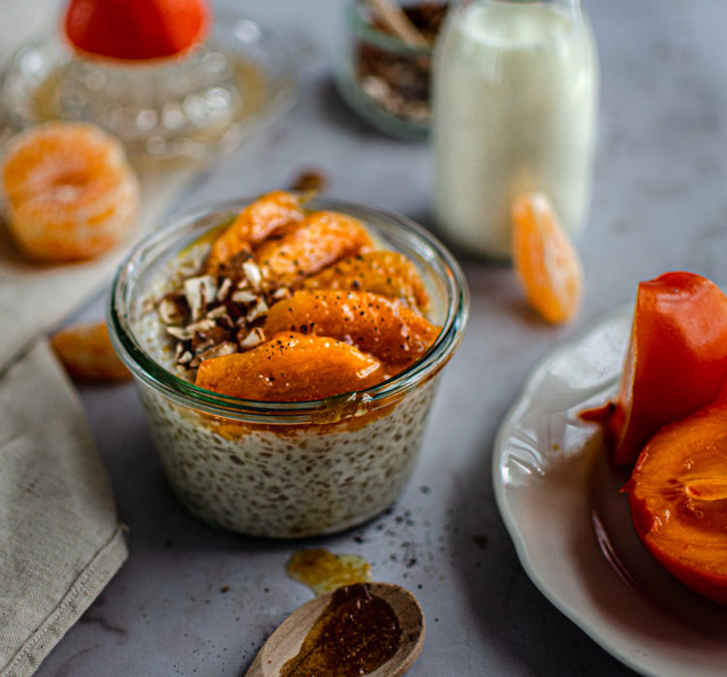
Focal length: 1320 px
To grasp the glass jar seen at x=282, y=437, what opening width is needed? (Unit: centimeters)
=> 9.1 centimeters
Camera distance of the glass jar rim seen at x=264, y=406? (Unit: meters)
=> 0.327 meters
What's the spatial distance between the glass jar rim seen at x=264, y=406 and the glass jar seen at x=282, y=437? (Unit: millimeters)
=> 14 millimeters
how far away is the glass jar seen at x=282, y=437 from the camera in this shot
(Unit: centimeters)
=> 33.7 centimeters
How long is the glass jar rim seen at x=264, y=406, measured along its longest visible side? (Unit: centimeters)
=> 9.2 centimeters
